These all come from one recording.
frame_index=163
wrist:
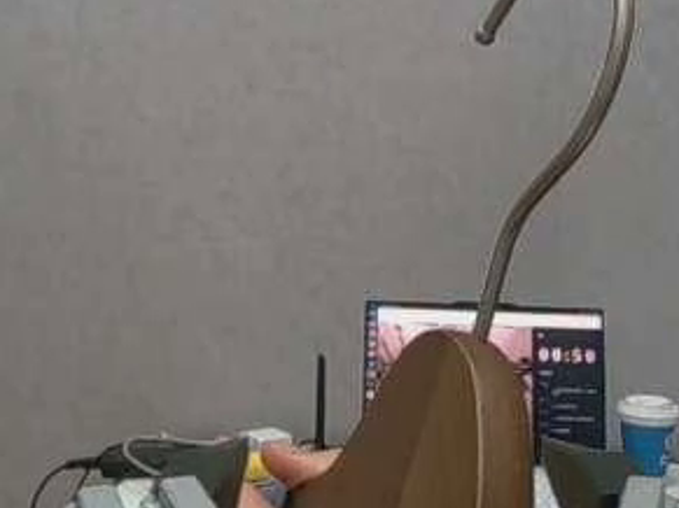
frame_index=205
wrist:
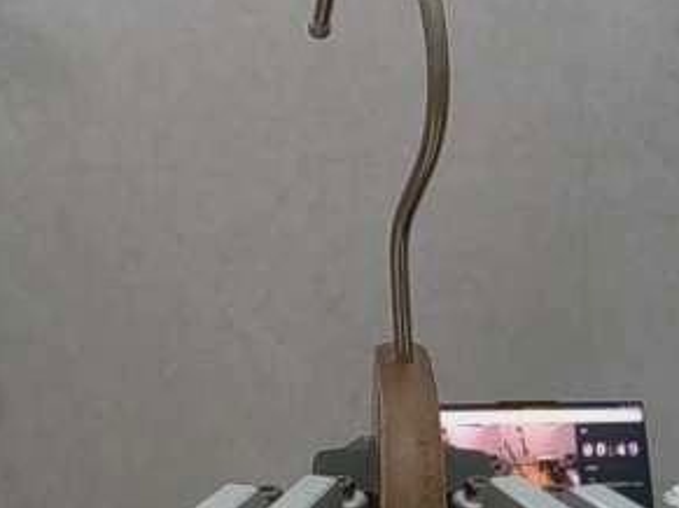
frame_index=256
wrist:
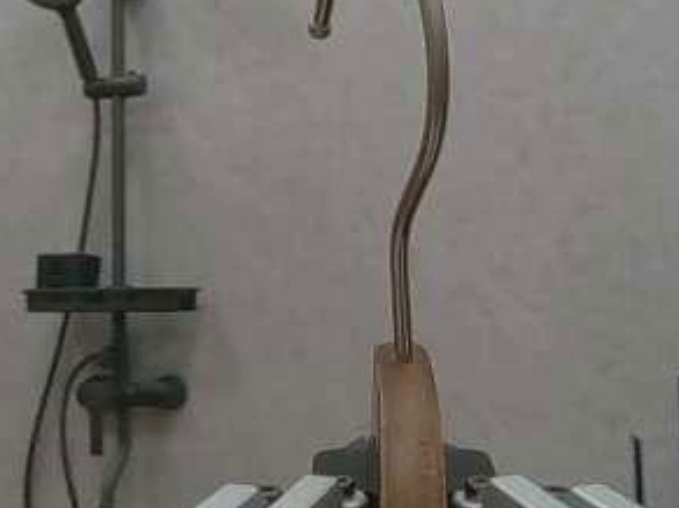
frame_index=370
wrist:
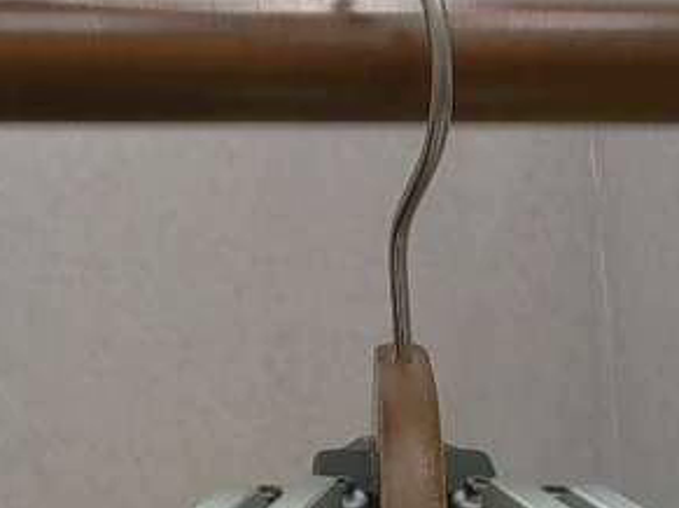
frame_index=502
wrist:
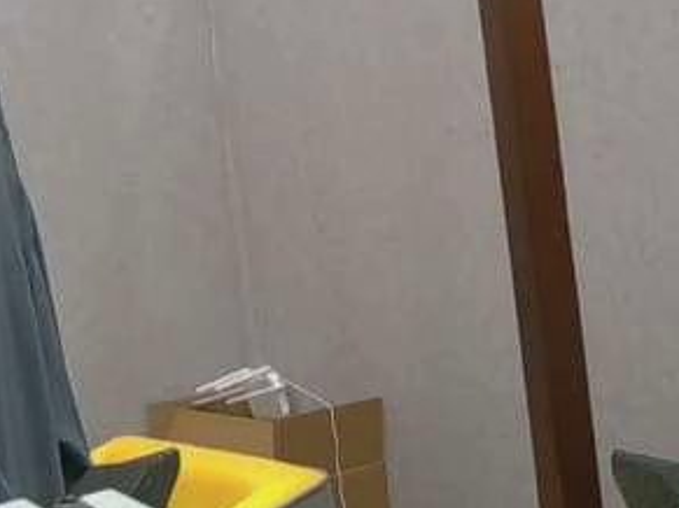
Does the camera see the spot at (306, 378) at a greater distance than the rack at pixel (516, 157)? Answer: Yes
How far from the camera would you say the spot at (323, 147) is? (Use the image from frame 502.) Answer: It's about 2.24 m away.
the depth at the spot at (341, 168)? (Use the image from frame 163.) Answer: The spot at (341, 168) sits about 1.51 m away.
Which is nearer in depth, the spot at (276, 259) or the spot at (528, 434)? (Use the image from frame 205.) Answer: I'd say the spot at (528, 434).
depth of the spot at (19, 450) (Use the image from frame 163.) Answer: 1.57 m, roughly.
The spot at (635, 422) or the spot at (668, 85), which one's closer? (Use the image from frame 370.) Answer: The spot at (668, 85).
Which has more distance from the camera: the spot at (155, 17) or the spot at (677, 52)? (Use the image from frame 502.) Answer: The spot at (155, 17) sits farther back.
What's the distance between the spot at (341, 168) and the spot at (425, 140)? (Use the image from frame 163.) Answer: It comes to 0.15 m.
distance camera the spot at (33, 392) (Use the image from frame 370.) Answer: 0.99 m, roughly.
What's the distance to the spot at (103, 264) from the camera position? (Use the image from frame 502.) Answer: Roughly 2.33 m.
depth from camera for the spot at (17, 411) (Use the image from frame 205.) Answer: It's 1.58 m away.
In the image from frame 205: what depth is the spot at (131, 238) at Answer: Looks like 1.58 m.
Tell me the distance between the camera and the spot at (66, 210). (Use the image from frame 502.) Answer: 2.30 m, roughly.
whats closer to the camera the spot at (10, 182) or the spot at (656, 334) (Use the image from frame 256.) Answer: The spot at (656, 334) is in front.
